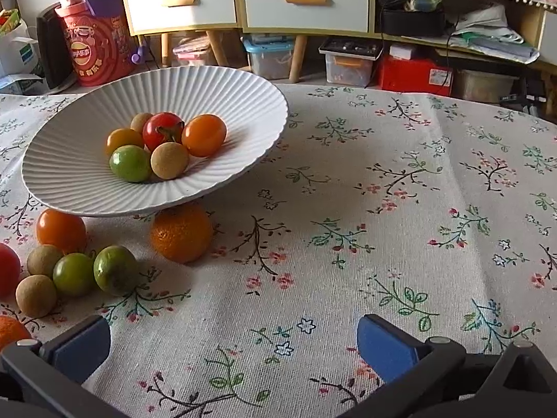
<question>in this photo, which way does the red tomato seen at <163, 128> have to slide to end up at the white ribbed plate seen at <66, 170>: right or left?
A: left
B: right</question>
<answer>A</answer>
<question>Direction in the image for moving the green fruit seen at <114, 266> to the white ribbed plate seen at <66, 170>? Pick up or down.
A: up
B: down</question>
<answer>A</answer>
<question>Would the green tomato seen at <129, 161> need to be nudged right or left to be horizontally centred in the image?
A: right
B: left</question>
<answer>A</answer>
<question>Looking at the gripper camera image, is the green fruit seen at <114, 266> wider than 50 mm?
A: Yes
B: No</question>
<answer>B</answer>
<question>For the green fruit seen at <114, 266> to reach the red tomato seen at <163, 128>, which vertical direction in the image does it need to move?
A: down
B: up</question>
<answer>B</answer>
